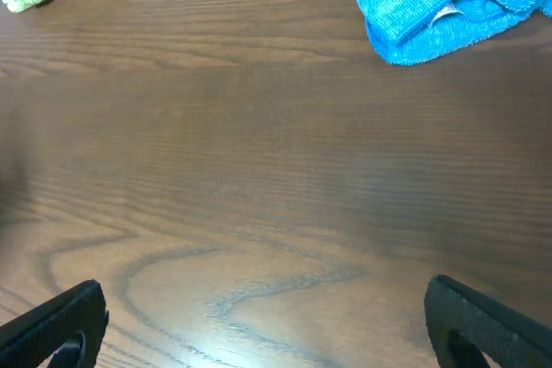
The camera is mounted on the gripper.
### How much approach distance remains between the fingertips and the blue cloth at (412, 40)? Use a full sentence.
To be level with the blue cloth at (412, 40), the gripper must still advance 214 millimeters.

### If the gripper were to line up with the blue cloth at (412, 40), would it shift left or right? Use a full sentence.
To bring the tool in line with the blue cloth at (412, 40), nudge it right.

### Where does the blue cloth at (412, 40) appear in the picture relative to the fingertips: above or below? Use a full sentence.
In the picture, the blue cloth at (412, 40) is above the fingertips.

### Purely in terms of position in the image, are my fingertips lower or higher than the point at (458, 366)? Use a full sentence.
In the image, the fingertips appear higher than the point at (458, 366).

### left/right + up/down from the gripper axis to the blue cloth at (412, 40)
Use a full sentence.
Aligning the claw with the blue cloth at (412, 40) in the end effector's frame takes 121 millimeters to the right and 65 millimeters up.

